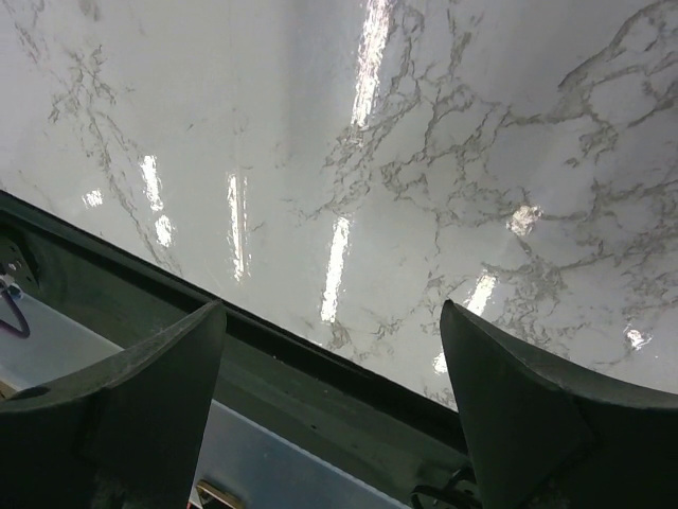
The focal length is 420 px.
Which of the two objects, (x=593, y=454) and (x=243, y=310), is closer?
(x=593, y=454)

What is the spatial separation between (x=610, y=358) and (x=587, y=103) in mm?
113

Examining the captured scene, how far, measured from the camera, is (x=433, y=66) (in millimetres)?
141

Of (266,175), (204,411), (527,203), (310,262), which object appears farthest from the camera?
(310,262)

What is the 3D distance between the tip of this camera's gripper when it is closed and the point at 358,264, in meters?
0.066

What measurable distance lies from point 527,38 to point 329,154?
85mm

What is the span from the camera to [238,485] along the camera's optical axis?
0.525 m

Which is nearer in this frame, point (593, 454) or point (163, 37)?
point (593, 454)

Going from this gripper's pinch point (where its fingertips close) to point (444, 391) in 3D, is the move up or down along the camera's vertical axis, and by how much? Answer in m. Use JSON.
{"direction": "down", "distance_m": 0.059}

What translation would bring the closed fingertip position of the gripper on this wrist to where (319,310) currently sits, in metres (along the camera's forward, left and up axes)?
(0.100, 0.009, -0.012)

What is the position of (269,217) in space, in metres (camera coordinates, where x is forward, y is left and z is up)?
(0.220, 0.036, 0.020)

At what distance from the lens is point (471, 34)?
131mm

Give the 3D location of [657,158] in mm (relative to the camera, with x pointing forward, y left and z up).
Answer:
(128, -100, 30)

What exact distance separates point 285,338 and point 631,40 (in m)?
0.241

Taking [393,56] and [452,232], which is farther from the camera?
[452,232]

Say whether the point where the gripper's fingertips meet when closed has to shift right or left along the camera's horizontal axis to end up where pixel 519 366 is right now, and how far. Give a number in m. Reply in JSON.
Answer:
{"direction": "right", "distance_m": 0.041}

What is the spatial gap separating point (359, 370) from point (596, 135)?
19.3 cm

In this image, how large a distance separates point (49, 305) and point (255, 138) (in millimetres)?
382

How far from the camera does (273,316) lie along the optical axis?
0.274 meters

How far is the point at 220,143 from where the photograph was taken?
20.4 cm

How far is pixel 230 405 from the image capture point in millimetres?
383

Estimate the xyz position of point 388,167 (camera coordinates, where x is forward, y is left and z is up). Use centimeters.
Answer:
(17.2, -2.1, 3.7)

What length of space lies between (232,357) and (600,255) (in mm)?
265

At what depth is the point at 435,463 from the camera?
0.954 ft

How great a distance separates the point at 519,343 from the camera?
0.103 m

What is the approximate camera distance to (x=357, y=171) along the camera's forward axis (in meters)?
0.179

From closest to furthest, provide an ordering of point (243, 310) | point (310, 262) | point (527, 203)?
1. point (527, 203)
2. point (310, 262)
3. point (243, 310)
